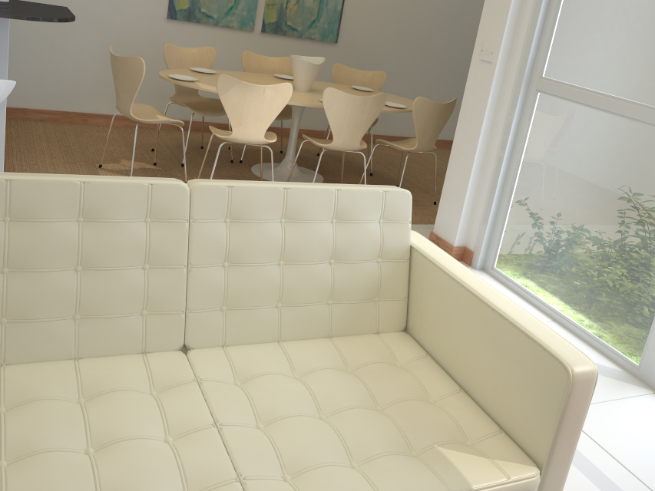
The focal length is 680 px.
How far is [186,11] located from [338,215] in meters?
4.56

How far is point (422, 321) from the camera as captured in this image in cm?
233

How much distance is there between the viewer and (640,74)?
326cm

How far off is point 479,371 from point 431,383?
0.52 ft

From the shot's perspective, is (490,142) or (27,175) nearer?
(27,175)

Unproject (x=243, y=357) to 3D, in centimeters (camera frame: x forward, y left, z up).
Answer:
(209, 25, -33)

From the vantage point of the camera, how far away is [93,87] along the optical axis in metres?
6.07

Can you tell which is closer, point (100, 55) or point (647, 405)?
point (647, 405)

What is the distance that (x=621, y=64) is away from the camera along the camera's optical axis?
132 inches

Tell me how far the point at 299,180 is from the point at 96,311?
3726 mm

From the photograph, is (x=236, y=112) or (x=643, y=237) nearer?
(x=643, y=237)

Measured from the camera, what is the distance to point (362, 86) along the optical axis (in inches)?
247

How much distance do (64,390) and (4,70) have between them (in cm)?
234

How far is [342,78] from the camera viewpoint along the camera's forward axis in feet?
20.5

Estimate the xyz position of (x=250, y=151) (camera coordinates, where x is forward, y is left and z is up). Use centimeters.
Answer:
(624, 71, 87)

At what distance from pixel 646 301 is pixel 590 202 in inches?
23.5

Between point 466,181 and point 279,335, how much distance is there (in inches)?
95.2

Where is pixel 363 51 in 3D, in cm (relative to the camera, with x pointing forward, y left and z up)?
(700, -38, 205)

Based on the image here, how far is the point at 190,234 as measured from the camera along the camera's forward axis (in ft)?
6.66

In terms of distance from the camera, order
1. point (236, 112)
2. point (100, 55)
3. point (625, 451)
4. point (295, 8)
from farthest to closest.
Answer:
point (295, 8) > point (100, 55) > point (236, 112) > point (625, 451)

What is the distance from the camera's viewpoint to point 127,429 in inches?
67.4

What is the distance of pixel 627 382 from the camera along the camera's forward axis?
329 cm

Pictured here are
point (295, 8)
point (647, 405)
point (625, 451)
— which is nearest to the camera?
point (625, 451)
